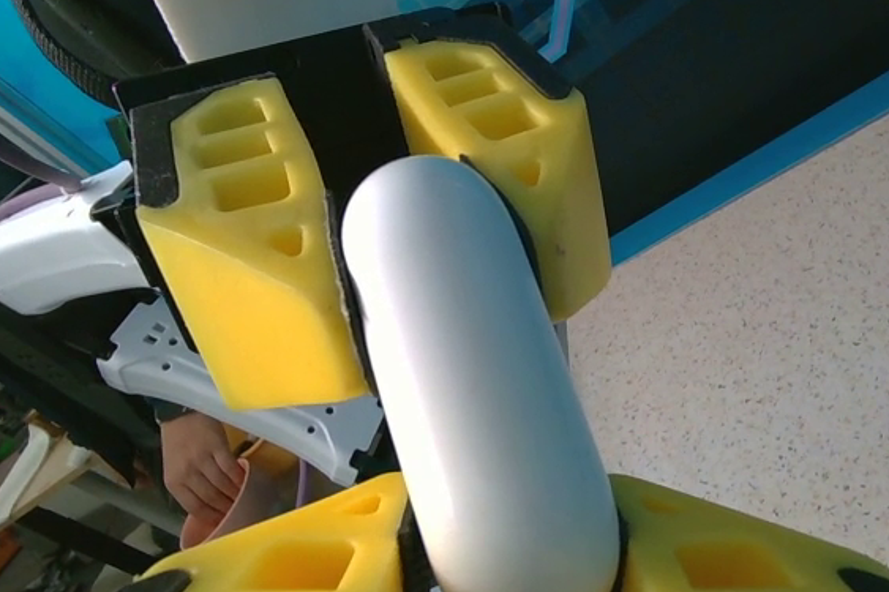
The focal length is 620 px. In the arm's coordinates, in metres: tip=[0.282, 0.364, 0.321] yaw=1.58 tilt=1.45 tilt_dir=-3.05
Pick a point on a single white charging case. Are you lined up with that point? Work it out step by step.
Single white charging case: pixel (466, 412)
Where the gripper would land if lowered straight down: (508, 505)
Gap right in the image ≈ 0.016 m (as if seen from straight overhead; perspective puts the point's pixel left of the landing spot)
Gap up in the image ≈ -0.011 m (as if seen from straight overhead; perspective puts the point's pixel above the landing spot)
Image right, in the arm's axes = (cos(yaw), sin(yaw)) = (cos(1.58), sin(1.58)) = (-0.009, 1.000)
Image up, in the arm's axes = (-sin(yaw), cos(yaw)) = (-1.000, -0.009)
Move = gap right * image right + gap up * image up = 0.016 * (-0.009, 1.000) + (-0.011) * (-1.000, -0.009) = (0.011, 0.016) m
Target = tip + move = (0.282, 0.364) + (0.011, 0.016) = (0.293, 0.380) m
Length of the move = sqrt(0.011^2 + 0.016^2) = 0.019 m
Lined up (within 0.02 m)? 0.019 < 0.02, so yes
